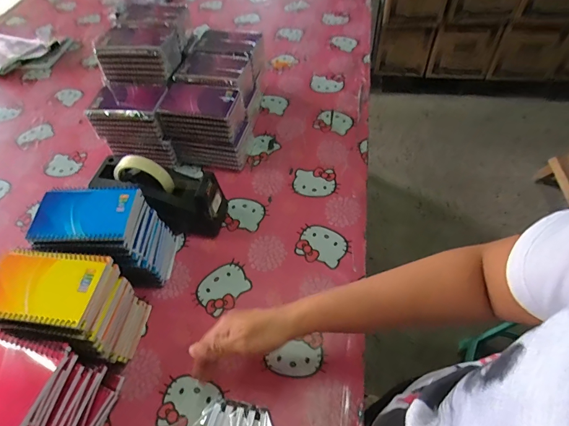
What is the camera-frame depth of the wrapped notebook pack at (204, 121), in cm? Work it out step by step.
Edges: (160, 125), (252, 126)
Actual size across the line of sight ≈ 17.7 cm
Size in the image = √((252 − 160)² + (126 − 125)²) = 92 px
Focal length ≈ 350 px
Depth = focal length × actual size / size in the image = 350 × 17.7 / 92 = 67.3 cm
